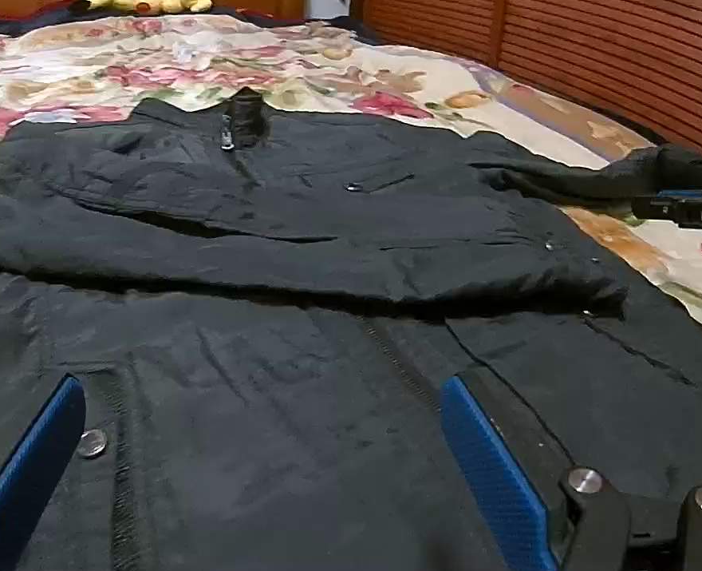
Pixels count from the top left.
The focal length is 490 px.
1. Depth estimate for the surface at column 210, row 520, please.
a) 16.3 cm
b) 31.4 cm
a) 16.3 cm
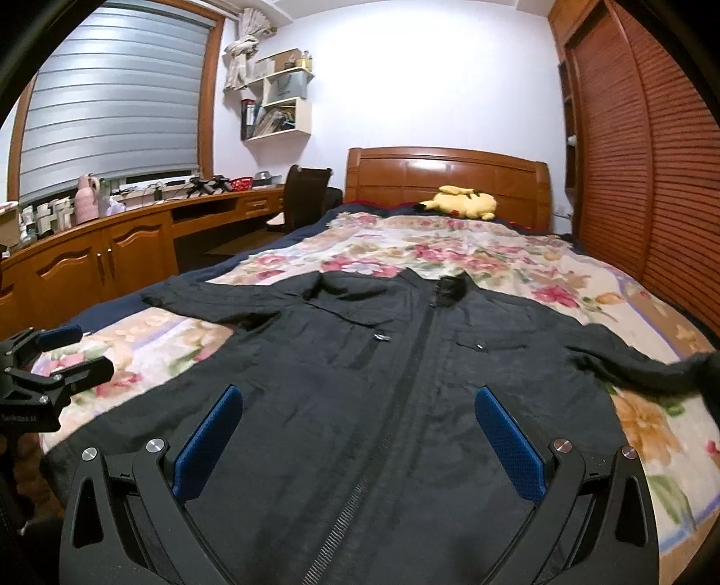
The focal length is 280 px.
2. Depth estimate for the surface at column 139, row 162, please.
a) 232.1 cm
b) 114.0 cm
b) 114.0 cm
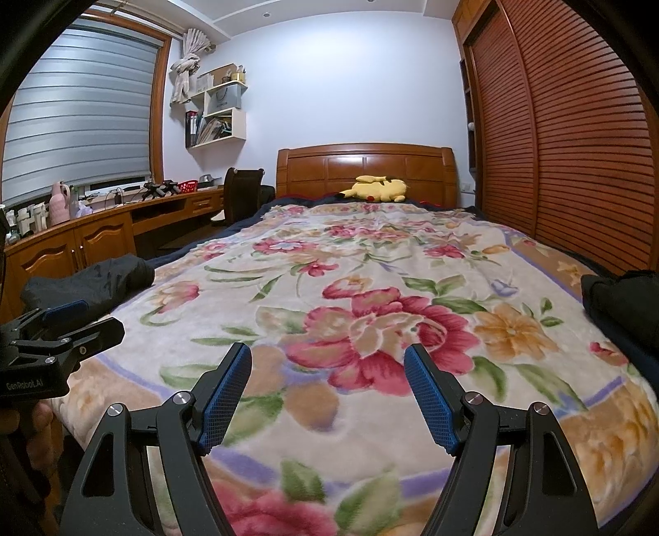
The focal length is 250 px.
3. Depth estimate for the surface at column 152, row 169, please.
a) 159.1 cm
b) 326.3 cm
a) 159.1 cm
